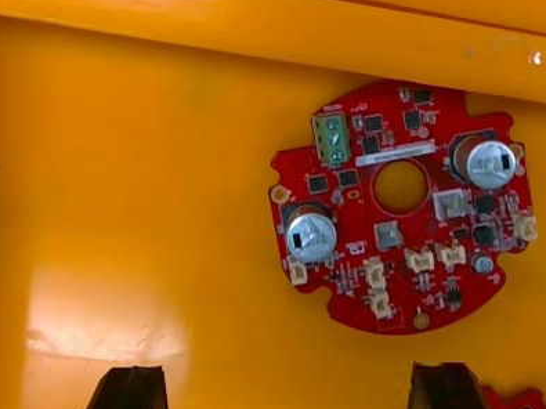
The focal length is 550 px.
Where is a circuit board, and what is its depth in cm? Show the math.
Pixel: (404, 207)
Endpoints: (276, 225), (529, 188)
Span in the image = sqrt((529 - 276)^2 + (225 - 188)^2) = 256 px
Real span ≈ 9.1 cm
Distance = focal length * real span / span in the image = 550 * 9.1 / 256 = 19.6 cm
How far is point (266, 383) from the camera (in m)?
0.22
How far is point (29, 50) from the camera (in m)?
0.18
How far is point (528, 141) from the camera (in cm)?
19.5
